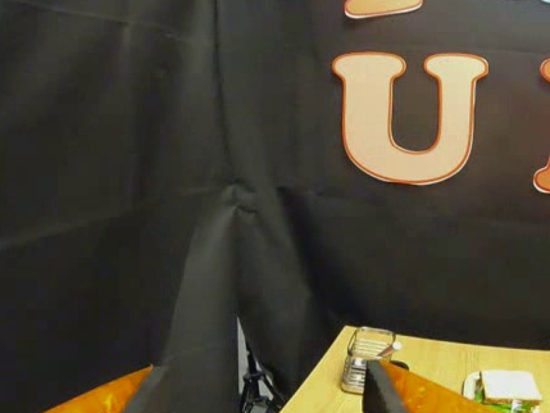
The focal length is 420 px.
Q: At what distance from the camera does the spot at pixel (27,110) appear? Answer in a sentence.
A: It's roughly 47.3 centimeters from the lens.
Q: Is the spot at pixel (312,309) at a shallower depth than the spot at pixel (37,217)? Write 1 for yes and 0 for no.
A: 0
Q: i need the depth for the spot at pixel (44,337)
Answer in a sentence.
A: It's 50.6 centimeters away.
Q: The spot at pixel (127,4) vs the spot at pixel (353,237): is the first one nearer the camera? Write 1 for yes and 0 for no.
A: 1
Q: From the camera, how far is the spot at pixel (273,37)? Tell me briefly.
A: Close to 94.4 centimeters.
